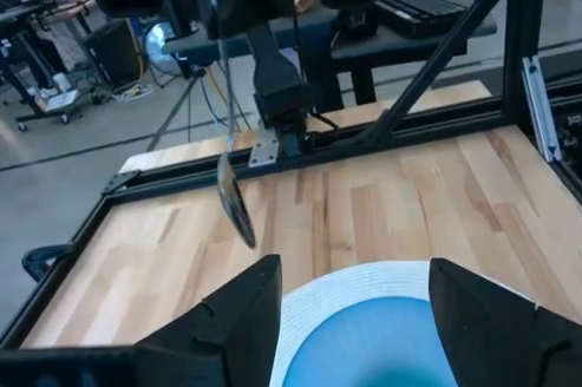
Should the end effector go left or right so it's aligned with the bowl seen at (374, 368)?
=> Right.
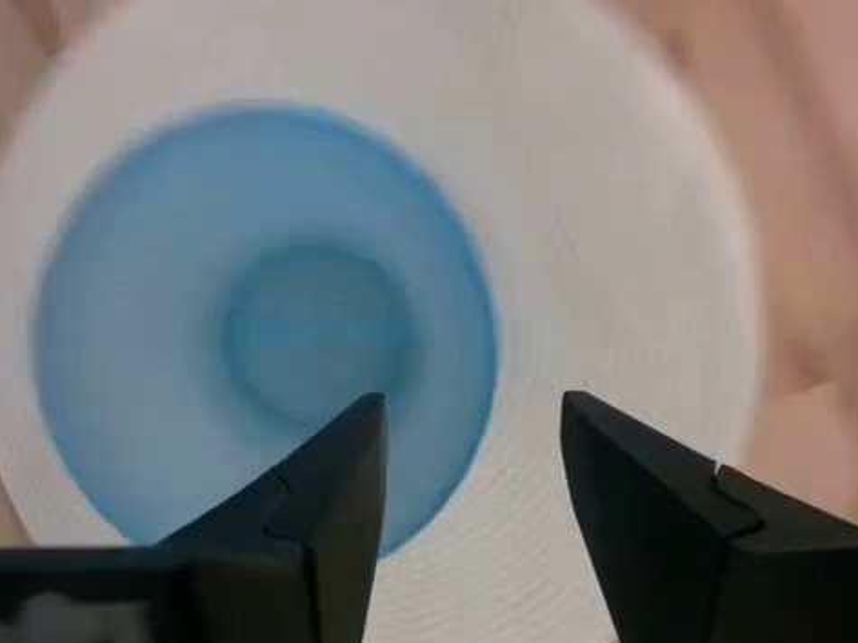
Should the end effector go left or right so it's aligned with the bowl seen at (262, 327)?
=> Left.
